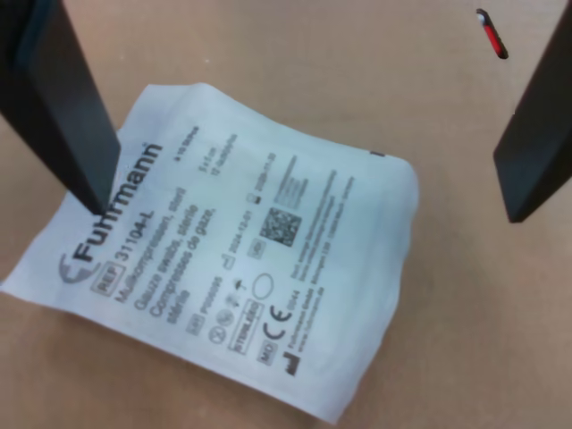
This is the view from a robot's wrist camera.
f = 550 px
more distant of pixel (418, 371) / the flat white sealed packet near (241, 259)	pixel (418, 371)
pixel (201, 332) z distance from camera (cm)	11.7
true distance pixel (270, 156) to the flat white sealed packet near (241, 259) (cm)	2.9
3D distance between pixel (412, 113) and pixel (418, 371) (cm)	9.1
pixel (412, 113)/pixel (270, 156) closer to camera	pixel (270, 156)
